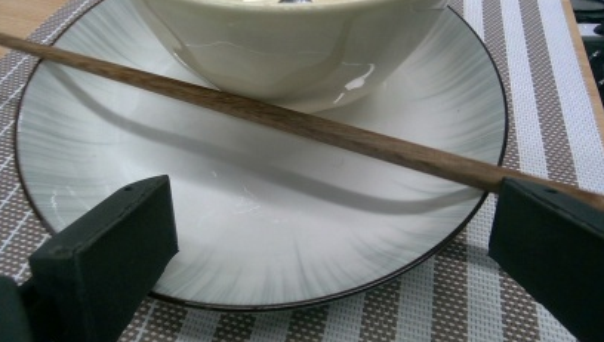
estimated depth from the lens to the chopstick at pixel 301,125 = 101 millimeters
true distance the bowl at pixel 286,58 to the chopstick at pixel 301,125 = 22 millimeters
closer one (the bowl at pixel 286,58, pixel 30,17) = the bowl at pixel 286,58
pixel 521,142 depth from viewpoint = 143 millimeters
